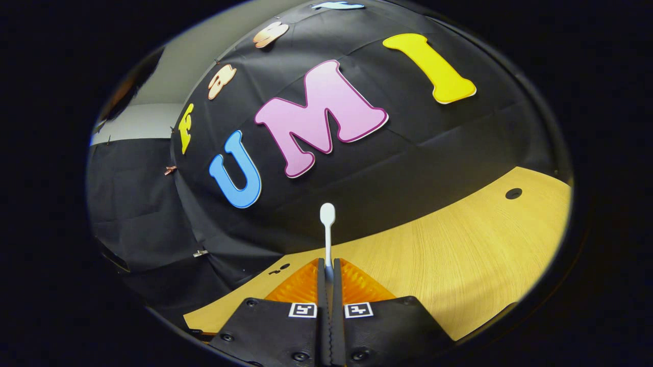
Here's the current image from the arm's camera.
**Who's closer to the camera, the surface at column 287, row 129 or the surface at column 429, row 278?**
the surface at column 429, row 278

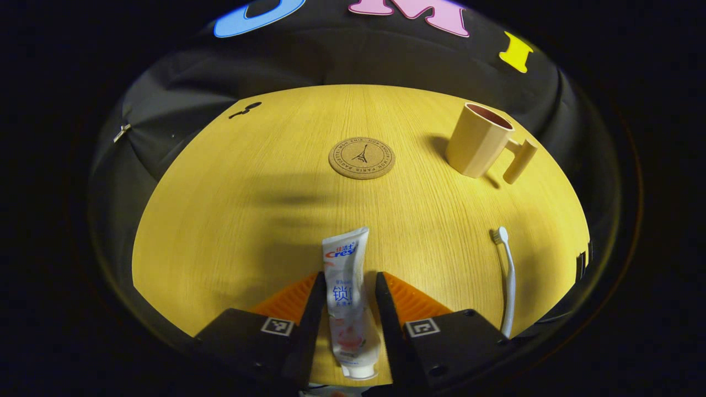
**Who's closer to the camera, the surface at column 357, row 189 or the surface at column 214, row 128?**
the surface at column 357, row 189

